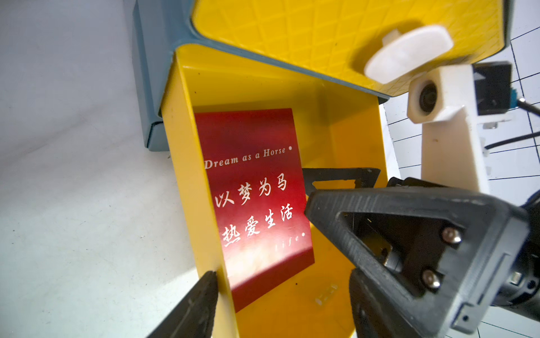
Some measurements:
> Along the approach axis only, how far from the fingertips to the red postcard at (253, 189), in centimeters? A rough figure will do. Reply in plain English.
The approach-axis offset between the TCP and the red postcard at (253, 189) is 6cm.
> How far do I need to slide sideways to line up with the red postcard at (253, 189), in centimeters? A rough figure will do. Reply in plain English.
The side offset from the fingertips to the red postcard at (253, 189) works out to 2cm left.
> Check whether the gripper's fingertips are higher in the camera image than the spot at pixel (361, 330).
Yes.
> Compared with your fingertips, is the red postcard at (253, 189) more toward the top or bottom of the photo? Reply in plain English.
The red postcard at (253, 189) is nearer the top of the photo than the fingertips.
